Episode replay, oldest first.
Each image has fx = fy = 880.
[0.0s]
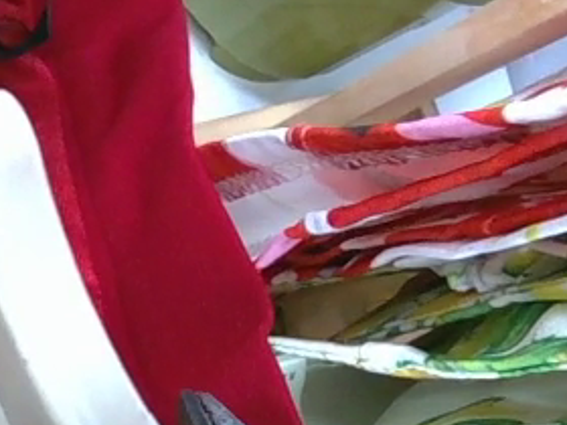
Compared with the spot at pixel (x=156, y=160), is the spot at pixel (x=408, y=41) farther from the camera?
Yes.
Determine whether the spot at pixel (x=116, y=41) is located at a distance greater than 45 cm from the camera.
No.
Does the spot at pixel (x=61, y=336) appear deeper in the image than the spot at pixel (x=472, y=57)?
No.
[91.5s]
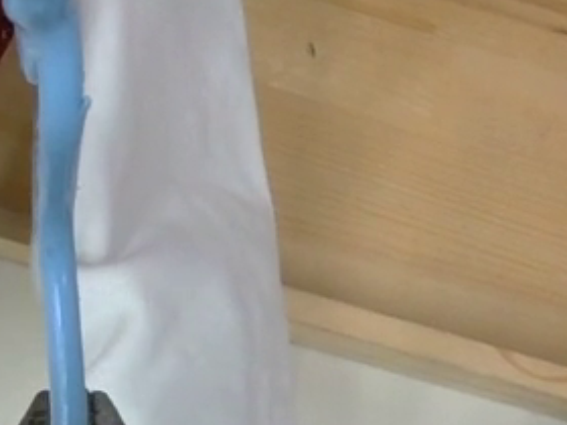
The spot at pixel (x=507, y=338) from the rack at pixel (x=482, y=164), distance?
9.9 cm.
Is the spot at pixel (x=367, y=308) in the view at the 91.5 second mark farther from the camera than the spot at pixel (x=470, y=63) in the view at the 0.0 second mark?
Yes.
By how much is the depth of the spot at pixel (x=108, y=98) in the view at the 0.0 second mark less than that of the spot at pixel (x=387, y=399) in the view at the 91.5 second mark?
26.9 cm.
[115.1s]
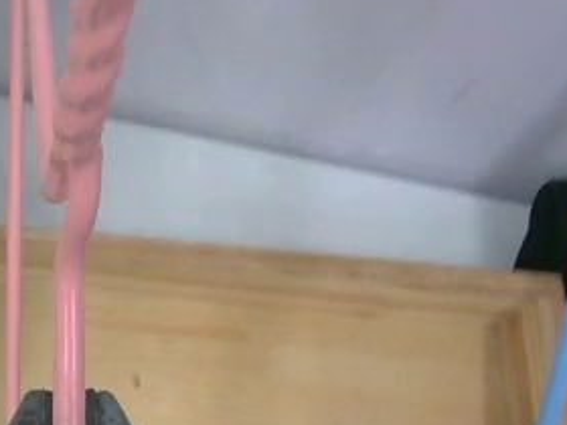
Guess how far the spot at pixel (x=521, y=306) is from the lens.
55.8 cm.
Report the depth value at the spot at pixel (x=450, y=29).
51.8 cm.
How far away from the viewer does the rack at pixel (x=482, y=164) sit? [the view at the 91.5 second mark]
53.3 cm.
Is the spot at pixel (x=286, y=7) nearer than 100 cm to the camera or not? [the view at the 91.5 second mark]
Yes.
